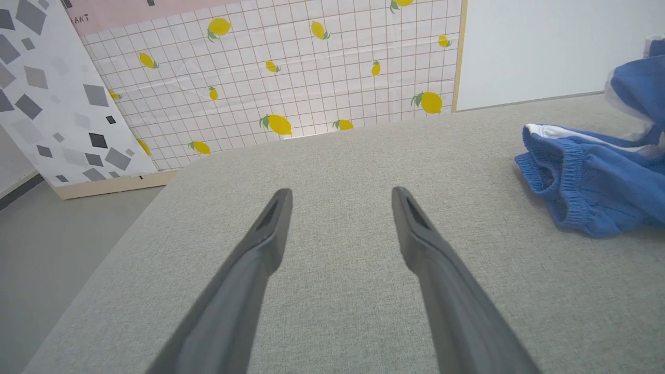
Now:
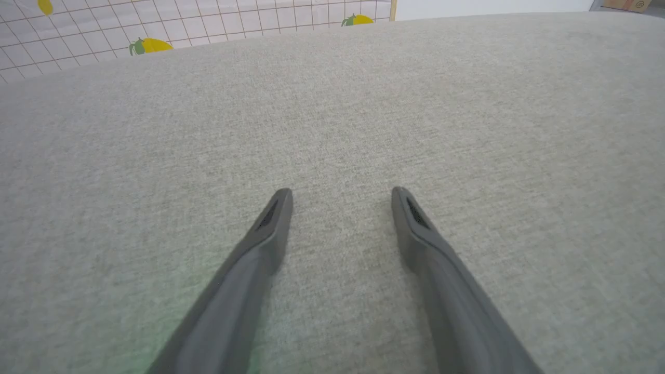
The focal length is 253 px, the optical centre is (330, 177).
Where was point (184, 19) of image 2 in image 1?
[297, 102]
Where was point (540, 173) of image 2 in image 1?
[501, 220]
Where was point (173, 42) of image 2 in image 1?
[288, 117]
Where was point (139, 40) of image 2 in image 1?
[266, 116]
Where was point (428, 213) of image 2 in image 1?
[441, 231]
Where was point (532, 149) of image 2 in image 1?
[501, 208]
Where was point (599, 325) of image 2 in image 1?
[505, 277]
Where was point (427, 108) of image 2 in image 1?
[452, 185]
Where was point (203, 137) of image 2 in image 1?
[343, 193]
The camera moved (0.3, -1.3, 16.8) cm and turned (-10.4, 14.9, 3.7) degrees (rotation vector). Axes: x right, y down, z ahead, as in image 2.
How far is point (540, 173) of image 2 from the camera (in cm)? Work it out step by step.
In image 1: (501, 220)
Lens distortion: small
Corrected for the turn = (501, 220) rotated by (10.4, -14.9, -3.7) degrees = (417, 163)
Shift in x = 417 - 540 = -123 px
Pixels from centre = 417 - 330 = 87 px
Depth = (focal length × move right - pixels from centre × move ahead) / shift = (253 × 0.3 - 87 × 16.8) / (-123) = (75.9 - 1461.6) / (-123) = -1385.7 / (-123) = 11.3 cm
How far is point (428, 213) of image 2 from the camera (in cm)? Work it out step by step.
In image 1: (441, 231)
Lens distortion: small
Corrected for the turn = (441, 231) rotated by (10.4, -14.9, -3.7) degrees = (369, 177)
Shift in x = 369 - 428 = -59 px
Pixels from centre = 369 - 330 = 39 px
Depth = (focal length × move right - pixels from centre × move ahead) / shift = (253 × 0.3 - 39 × 16.8) / (-59) = (75.9 - 655.2) / (-59) = -579.3 / (-59) = 9.8 cm
